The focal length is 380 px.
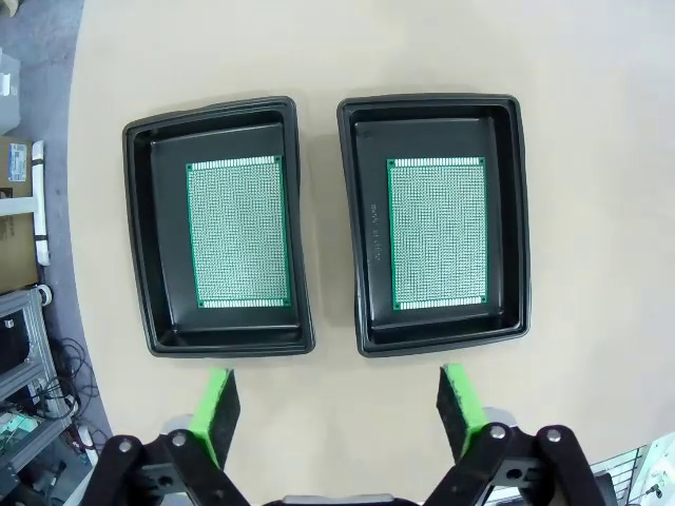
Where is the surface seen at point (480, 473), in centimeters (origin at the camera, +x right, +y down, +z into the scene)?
(3.6, 5.4, 8.0)

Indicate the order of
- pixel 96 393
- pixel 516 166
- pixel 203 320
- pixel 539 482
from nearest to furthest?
pixel 539 482, pixel 516 166, pixel 203 320, pixel 96 393

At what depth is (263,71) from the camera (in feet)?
0.907

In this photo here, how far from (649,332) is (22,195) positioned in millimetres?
1700

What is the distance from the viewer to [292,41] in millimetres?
272

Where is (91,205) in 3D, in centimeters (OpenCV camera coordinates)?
(-22.6, -4.9, 29.5)

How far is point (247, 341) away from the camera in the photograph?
290 millimetres

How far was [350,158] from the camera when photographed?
26.1 cm

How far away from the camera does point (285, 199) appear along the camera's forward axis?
289mm

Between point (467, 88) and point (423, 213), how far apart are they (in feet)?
0.366

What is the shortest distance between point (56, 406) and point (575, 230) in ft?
5.569

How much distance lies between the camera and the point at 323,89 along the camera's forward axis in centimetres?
27.9

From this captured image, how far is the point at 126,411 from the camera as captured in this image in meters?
0.330

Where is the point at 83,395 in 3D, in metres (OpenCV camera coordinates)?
(-1.079, 0.586, 1.287)

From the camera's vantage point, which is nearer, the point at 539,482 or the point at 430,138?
the point at 539,482

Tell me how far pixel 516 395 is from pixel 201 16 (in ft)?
1.473

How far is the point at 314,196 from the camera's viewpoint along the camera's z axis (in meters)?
0.293

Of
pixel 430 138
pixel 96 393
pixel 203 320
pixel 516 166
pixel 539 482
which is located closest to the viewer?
pixel 539 482

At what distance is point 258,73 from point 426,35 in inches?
5.54

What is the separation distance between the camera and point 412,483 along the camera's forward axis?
1.106 feet

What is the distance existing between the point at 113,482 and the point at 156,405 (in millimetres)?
291

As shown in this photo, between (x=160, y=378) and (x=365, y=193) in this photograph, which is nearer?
(x=365, y=193)
